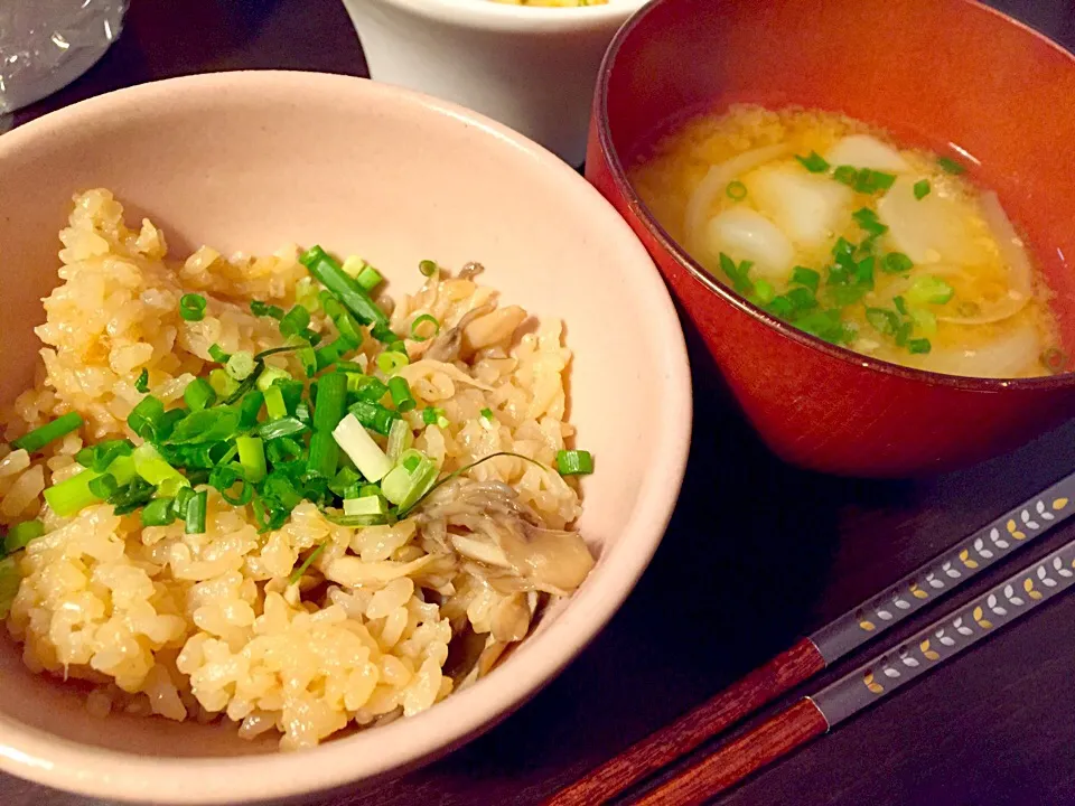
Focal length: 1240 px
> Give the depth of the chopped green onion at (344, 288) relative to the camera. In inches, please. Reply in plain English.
The distance between the lens and the chopped green onion at (344, 288) is 9.7 in.
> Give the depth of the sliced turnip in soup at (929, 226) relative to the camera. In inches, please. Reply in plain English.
The distance between the lens and the sliced turnip in soup at (929, 226) is 10.4 in.
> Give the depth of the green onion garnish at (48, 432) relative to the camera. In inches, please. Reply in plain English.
The distance between the lens and the green onion garnish at (48, 432) is 8.6 in.
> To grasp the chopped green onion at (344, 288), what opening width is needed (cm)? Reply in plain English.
To fit around the chopped green onion at (344, 288), the fingers should spread 0.4 cm.
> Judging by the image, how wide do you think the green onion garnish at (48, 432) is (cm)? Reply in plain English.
The green onion garnish at (48, 432) is roughly 0.3 cm across.
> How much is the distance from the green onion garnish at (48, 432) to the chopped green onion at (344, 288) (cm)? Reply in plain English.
The green onion garnish at (48, 432) and the chopped green onion at (344, 288) are 6.2 cm apart.
